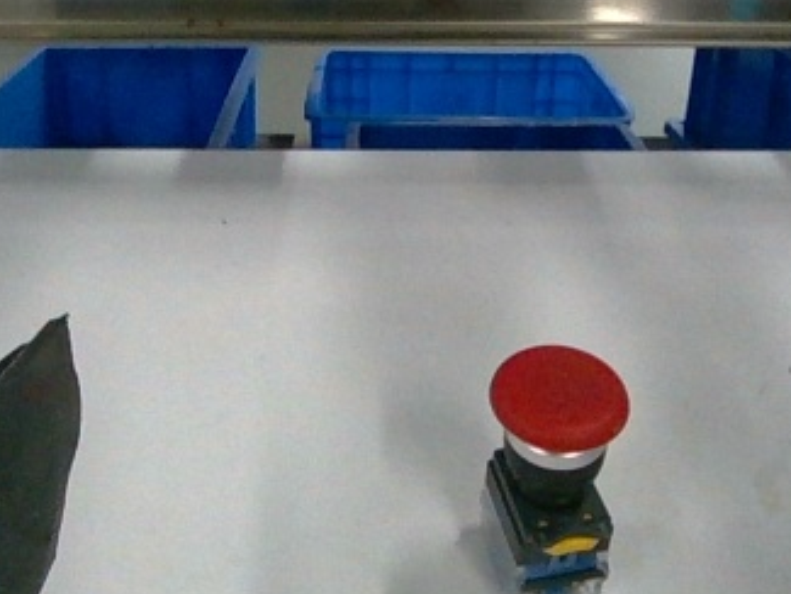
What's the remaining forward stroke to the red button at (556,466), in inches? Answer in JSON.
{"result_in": 4.3}
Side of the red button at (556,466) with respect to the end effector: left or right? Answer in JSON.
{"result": "right"}
